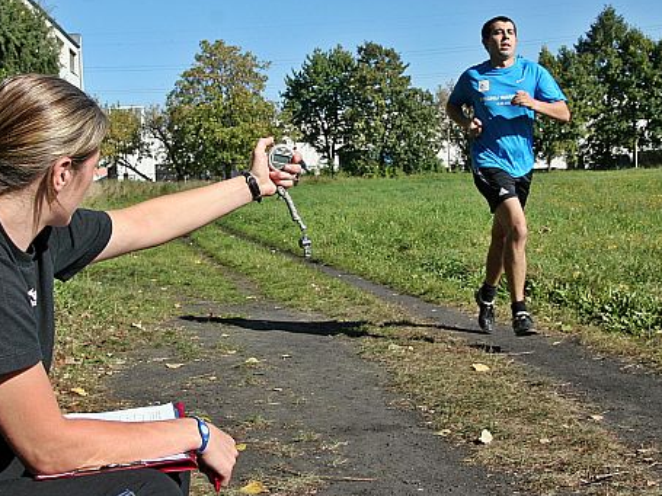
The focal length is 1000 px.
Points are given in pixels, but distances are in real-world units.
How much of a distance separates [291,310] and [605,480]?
591cm

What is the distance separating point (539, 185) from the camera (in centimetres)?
4017

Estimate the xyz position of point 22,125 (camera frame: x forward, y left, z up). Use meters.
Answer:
(2.45, 0.75, 0.30)

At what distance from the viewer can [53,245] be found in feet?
10.2

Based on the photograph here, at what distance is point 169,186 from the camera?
56.2 m

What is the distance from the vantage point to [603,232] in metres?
15.5

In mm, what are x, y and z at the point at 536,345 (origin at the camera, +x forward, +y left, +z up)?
(7254, -1489, -708)

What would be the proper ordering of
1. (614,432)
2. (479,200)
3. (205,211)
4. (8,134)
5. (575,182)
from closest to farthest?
(8,134) → (205,211) → (614,432) → (479,200) → (575,182)

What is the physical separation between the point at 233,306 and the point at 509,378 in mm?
4766

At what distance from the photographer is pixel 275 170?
3879 millimetres

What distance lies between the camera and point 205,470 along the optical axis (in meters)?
2.67

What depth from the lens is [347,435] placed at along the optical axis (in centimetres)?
504

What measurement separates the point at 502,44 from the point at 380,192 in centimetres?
3566

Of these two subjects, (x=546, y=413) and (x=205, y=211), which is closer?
(x=205, y=211)

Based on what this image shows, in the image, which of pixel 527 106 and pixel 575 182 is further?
pixel 575 182

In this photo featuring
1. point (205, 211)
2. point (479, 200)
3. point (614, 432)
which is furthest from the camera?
point (479, 200)

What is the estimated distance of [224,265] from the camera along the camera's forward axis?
15298 millimetres

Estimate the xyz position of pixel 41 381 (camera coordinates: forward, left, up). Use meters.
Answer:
(2.35, 0.68, -0.32)

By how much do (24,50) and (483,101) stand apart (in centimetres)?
3787

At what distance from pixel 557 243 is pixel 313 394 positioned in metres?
8.39

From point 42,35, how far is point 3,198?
4416cm

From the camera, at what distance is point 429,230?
16876mm

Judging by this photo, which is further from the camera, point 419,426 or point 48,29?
point 48,29
